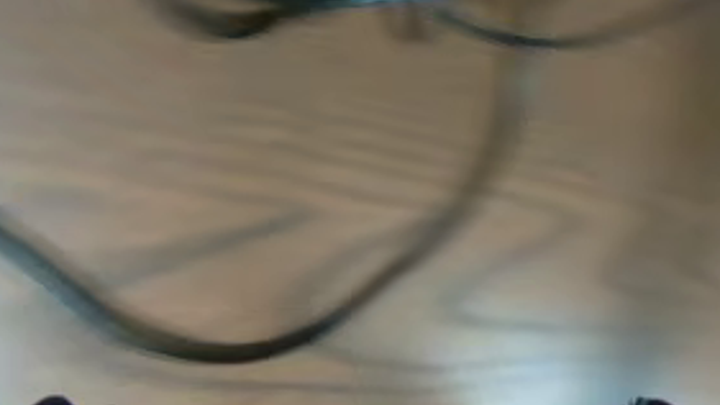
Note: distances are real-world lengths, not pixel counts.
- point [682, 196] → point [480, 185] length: 20.3 centimeters
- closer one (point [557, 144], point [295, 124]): point [295, 124]
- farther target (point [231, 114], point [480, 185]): point [480, 185]
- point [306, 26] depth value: 30.7 centimeters
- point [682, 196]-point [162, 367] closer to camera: point [162, 367]
